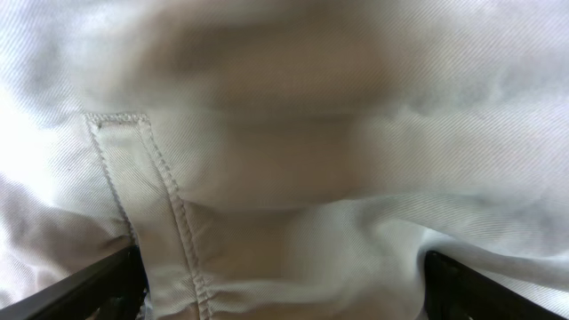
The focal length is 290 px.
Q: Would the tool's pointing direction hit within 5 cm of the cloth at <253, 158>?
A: yep
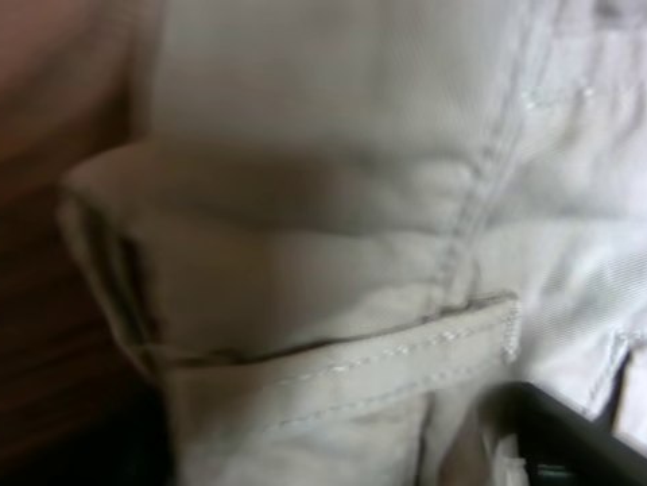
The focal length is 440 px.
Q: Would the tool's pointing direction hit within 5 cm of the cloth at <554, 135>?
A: nope
